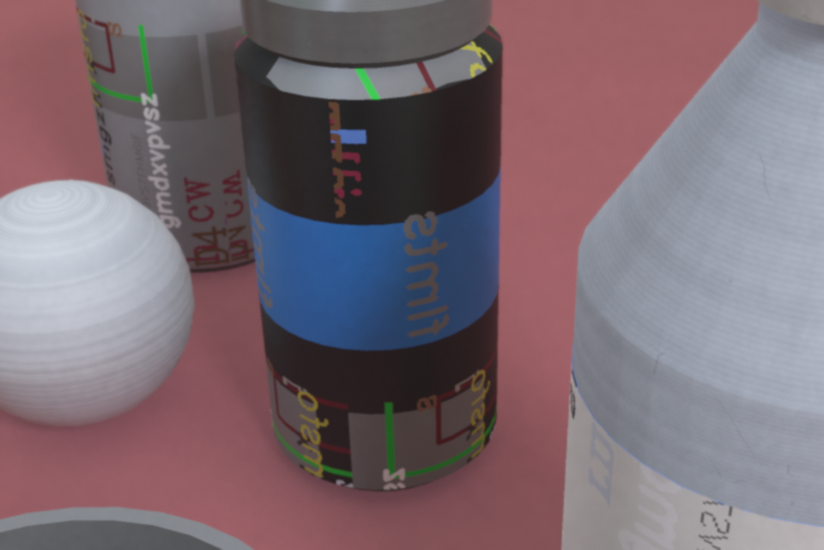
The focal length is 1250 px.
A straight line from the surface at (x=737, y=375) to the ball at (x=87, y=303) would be 0.198 meters long.
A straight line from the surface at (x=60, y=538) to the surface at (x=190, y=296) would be 0.147 meters long.
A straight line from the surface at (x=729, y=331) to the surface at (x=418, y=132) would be 0.122 meters long.
